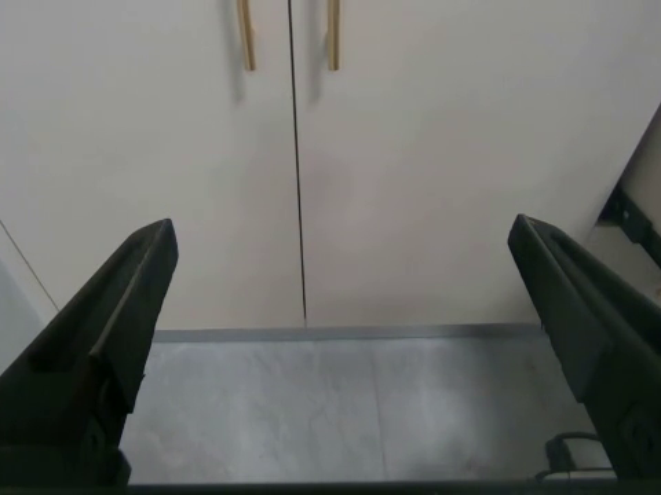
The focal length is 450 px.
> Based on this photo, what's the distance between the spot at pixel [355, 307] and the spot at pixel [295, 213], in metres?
around 0.22 metres
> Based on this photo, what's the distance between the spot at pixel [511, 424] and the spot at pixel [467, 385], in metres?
around 0.09 metres
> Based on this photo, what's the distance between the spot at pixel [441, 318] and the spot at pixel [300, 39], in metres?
around 0.51 metres
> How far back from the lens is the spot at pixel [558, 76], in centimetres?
around 48 centimetres
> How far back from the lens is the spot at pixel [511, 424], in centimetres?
around 76 centimetres
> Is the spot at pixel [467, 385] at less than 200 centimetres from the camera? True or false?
true
